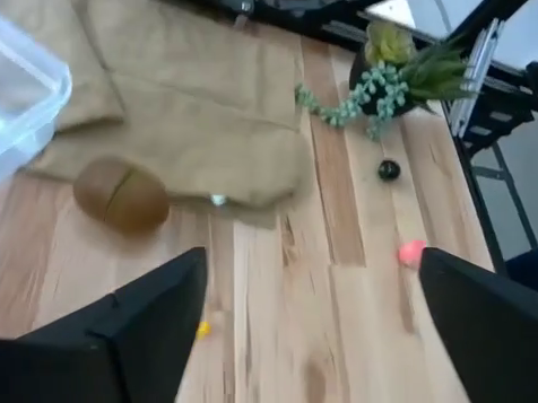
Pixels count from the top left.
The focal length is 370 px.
Input: Lateral shift needed to align the end effector with the brown kiwi-like ball, in centimetres?
Output: 12 centimeters to the left
Input: The brown kiwi-like ball — depth, in centimetres?
Output: 25 centimeters
